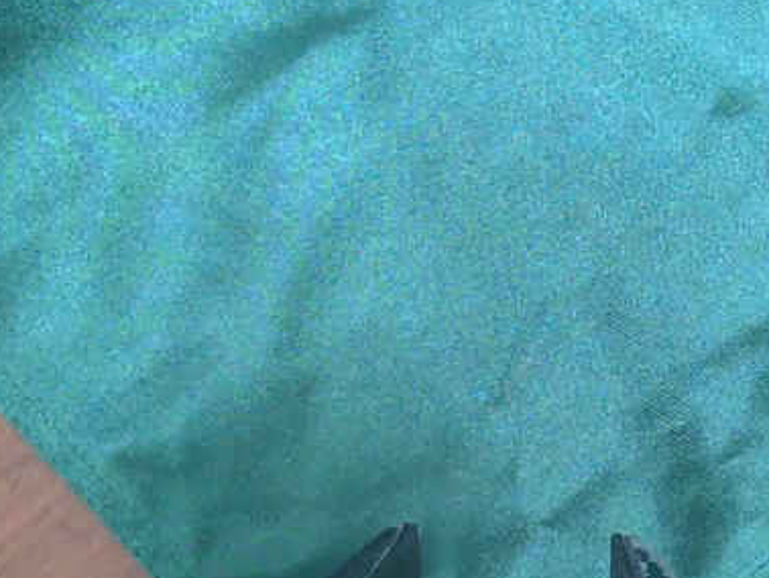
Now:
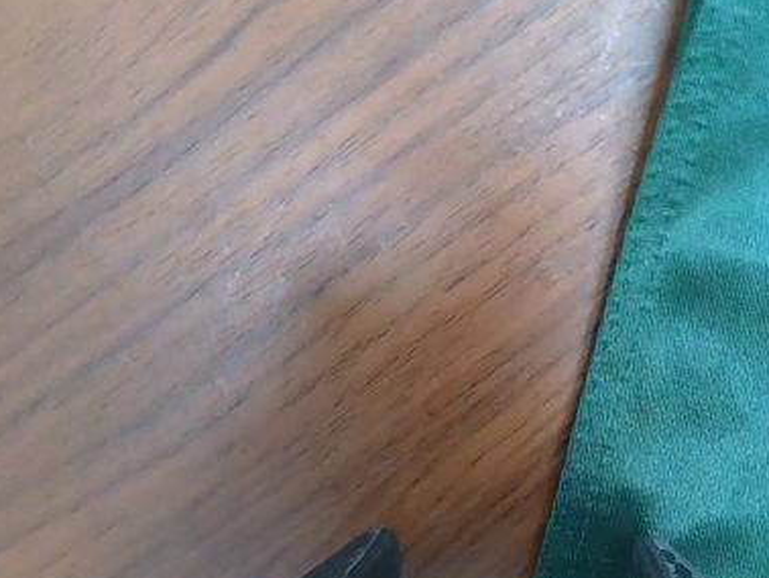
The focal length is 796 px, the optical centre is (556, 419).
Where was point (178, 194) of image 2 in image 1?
out of view
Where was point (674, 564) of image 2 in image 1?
on the gripper
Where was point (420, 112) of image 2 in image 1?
out of view
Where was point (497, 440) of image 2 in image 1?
out of view
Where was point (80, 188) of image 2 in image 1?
out of view
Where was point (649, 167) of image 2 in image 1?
out of view
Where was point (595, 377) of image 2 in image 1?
out of view
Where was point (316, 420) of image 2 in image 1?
out of view
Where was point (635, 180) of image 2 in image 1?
out of view
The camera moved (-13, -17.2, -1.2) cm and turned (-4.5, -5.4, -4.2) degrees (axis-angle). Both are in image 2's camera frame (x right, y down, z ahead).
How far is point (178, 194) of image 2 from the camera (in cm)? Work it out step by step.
Match in image 1: out of view, so can't triangulate
Estimated depth ≈ 13.0 cm
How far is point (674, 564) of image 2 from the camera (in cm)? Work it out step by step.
Match in image 1: it moves with the camera, so can't triangulate
Estimated depth ≈ 12.4 cm
